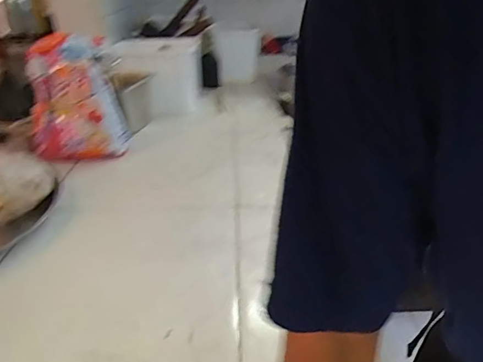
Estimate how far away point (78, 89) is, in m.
0.906
